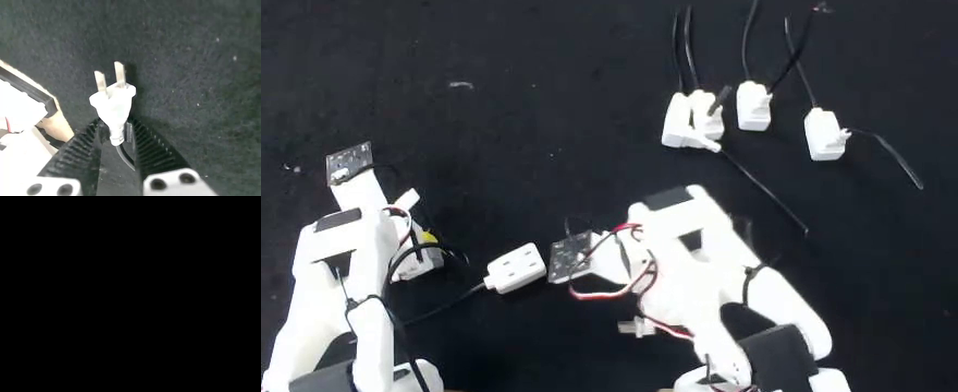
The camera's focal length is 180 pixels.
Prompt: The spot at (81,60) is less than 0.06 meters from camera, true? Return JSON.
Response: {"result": false}

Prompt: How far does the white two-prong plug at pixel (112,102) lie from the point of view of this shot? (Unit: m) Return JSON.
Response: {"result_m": 0.104}

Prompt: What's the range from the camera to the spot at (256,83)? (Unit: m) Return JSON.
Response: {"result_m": 0.087}

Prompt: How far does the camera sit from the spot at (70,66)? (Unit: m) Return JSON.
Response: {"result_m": 0.115}

